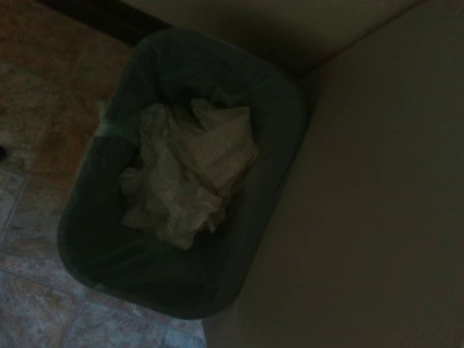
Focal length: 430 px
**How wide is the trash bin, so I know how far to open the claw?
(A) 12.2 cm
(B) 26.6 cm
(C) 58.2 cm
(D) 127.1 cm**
B

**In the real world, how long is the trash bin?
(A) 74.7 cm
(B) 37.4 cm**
B

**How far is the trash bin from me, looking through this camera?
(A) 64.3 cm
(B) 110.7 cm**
A

